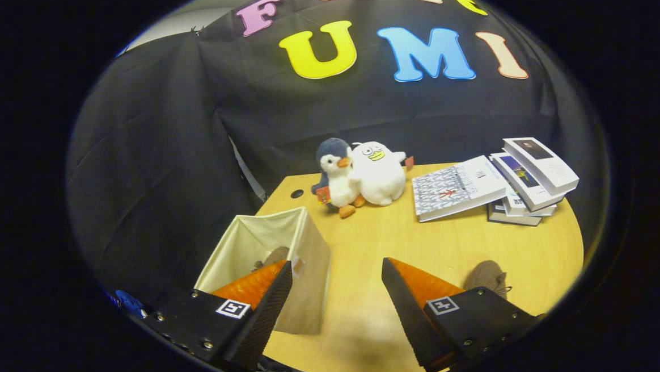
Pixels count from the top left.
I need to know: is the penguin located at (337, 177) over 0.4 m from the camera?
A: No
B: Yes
B: Yes
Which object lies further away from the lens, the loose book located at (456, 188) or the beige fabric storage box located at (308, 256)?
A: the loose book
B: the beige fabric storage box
A: the loose book
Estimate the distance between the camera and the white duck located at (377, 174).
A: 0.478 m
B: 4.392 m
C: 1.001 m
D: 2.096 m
A: 0.478 m
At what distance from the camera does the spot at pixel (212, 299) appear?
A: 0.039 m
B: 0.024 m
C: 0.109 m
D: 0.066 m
D: 0.066 m
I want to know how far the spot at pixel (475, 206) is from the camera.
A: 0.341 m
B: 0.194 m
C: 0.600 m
A: 0.341 m
